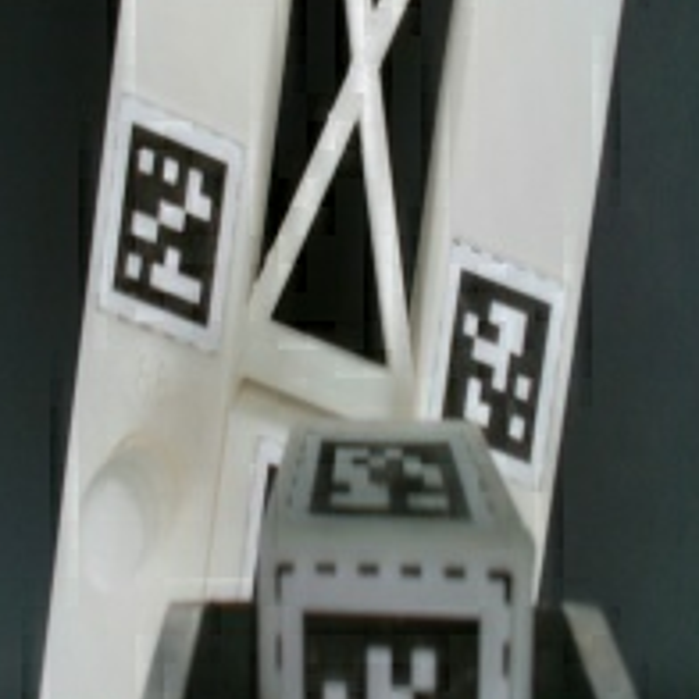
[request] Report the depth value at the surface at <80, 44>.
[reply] It's about 20.7cm away.
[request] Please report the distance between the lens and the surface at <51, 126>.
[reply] Around 20.8cm.
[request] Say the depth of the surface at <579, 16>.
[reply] It's 12.4cm away.
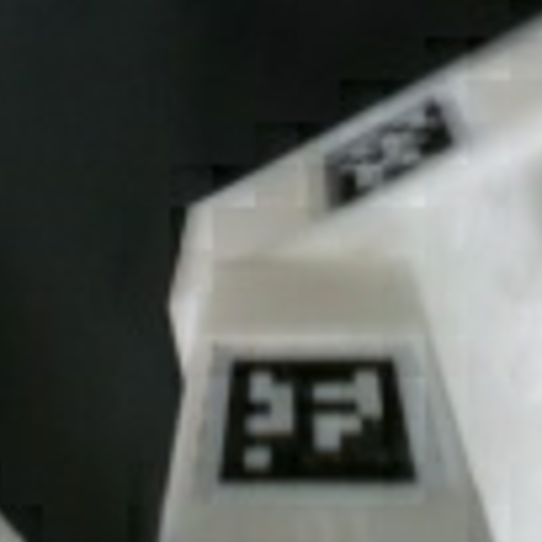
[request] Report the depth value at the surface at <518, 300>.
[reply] It's about 15.7cm away.
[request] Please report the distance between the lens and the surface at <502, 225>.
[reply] Around 15.4cm.
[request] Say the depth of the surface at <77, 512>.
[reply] It's 16.7cm away.
